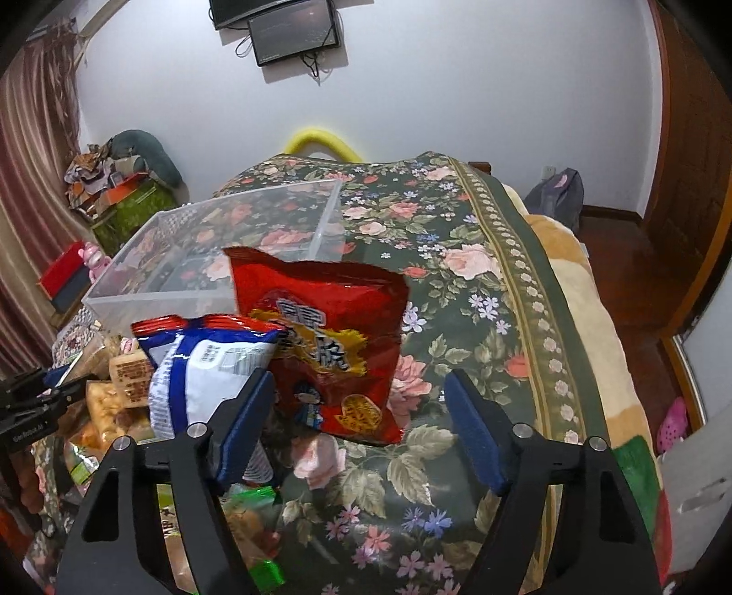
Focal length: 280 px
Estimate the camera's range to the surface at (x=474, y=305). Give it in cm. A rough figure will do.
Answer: 19 cm.
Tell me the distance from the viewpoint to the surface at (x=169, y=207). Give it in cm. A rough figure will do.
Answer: 121 cm.
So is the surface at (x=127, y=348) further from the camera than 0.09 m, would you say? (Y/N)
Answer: Y.
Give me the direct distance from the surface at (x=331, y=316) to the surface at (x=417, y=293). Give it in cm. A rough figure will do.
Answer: 12 cm.
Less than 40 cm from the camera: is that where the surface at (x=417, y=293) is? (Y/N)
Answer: Y.
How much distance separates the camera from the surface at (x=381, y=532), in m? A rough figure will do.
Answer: 0.10 m.
